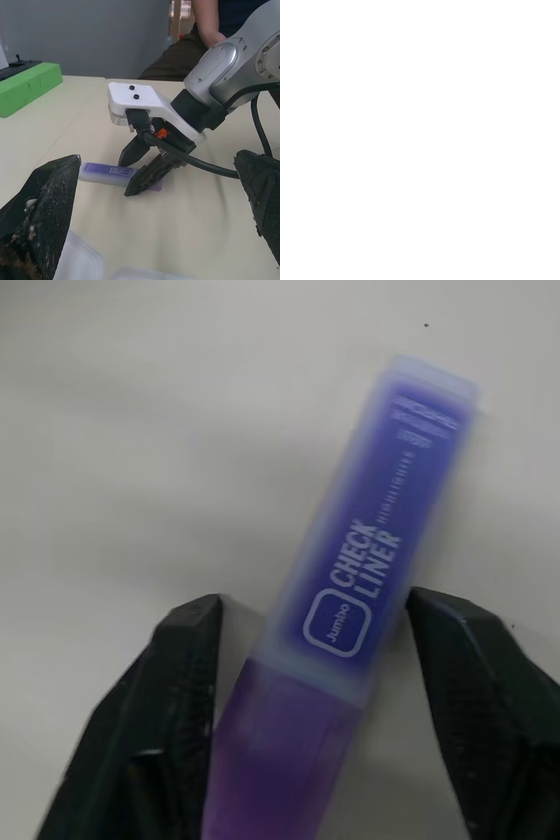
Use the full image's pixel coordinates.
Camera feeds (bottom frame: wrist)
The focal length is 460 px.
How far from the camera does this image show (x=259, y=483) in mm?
117

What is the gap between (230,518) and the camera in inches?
4.50

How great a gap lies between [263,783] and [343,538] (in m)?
0.049

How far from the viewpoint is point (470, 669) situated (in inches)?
2.80

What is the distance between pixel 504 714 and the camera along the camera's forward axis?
6.3 centimetres

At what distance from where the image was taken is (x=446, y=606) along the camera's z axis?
83mm

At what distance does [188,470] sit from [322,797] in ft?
0.265

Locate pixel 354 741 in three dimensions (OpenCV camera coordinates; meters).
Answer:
(0.016, 0.039, 0.098)

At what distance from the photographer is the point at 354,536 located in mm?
95

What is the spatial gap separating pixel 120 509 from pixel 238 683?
5.5 centimetres

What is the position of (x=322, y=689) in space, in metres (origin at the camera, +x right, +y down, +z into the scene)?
(0.008, 0.024, 0.086)

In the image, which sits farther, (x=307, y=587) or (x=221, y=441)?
(x=221, y=441)

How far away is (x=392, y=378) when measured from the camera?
111mm

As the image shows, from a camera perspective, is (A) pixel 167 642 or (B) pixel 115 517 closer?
(A) pixel 167 642

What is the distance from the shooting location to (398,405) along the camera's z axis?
0.107m

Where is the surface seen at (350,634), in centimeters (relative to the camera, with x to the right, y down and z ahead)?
(1.4, 1.4, 8.9)

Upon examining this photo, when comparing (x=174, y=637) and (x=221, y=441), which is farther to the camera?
(x=221, y=441)

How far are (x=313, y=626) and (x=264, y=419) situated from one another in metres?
0.061

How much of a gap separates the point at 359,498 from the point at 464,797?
58 millimetres

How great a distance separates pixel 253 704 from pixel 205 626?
18mm

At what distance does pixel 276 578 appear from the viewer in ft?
0.360
